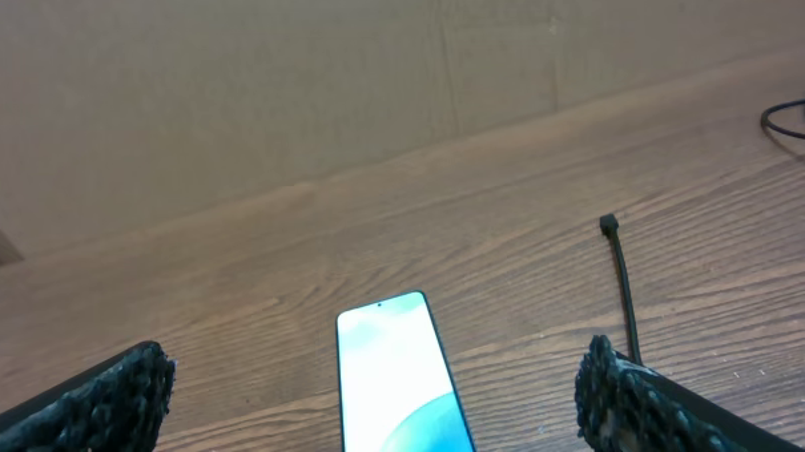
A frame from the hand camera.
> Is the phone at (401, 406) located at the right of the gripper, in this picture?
Yep.
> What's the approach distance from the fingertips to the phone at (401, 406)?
5in.
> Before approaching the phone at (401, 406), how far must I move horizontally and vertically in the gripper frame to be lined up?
Right: 1in / down: 6in.
